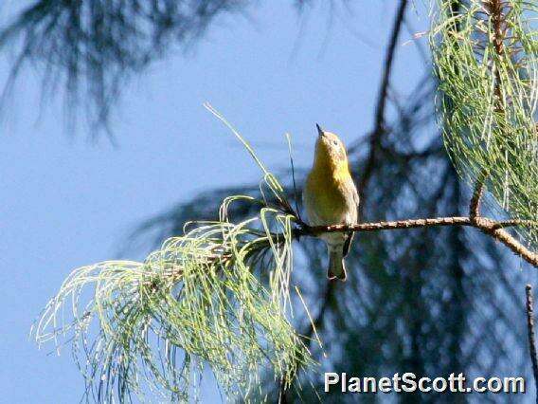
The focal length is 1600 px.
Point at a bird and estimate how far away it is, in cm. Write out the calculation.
Location: (331, 197)
Opposite edges: (326, 131), (339, 279)
Apparent span = √((339 − 326)² + (279 − 131)²) = 149 px
True span ≈ 10.8 cm
Depth = focal length × true span ÷ apparent span = 1600 × 10.8 ÷ 149 = 116.0 cm
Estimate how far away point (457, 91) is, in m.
0.797
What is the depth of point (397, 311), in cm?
103.0
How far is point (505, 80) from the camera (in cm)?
79.8
